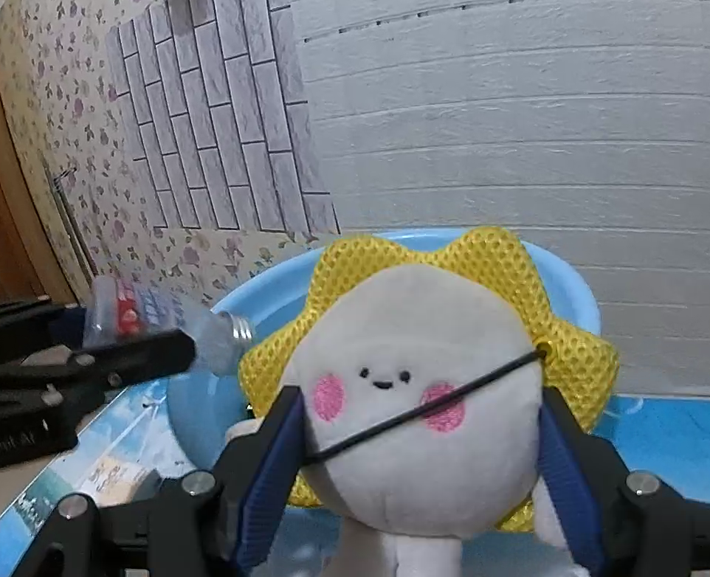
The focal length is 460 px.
Point (170, 116) — depth?
1) 0.496 m
2) 0.996 m
Answer: 2) 0.996 m
Roughly how far is point (398, 119) from point (449, 429) in the actual scene?
1) 0.280 m
2) 0.725 m
3) 1.167 m
4) 0.450 m
Answer: 2) 0.725 m
Camera distance of point (385, 360)?
1) 0.112 m
2) 0.077 m
Answer: 1) 0.112 m
